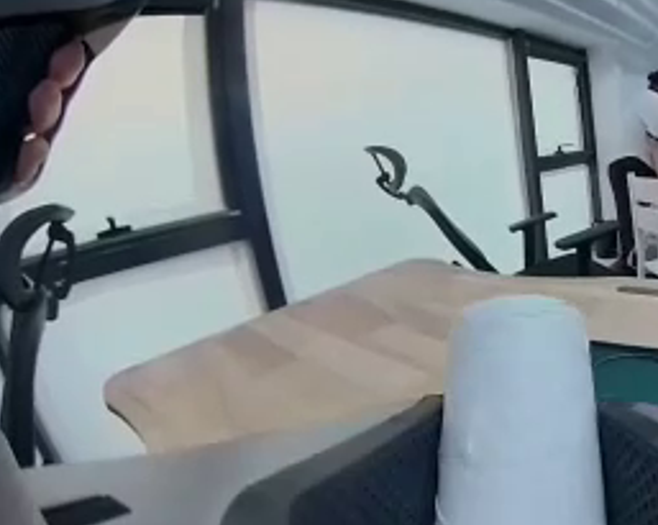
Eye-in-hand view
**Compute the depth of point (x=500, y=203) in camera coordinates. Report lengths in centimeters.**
208.4 centimeters.

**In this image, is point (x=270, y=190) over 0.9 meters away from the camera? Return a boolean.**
True

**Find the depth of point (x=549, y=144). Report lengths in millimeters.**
2241 millimeters.

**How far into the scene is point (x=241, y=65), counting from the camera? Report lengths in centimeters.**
133.2 centimeters.

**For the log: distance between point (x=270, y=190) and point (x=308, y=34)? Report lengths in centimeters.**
65.1 centimeters.

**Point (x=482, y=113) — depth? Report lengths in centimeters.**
195.1 centimeters.

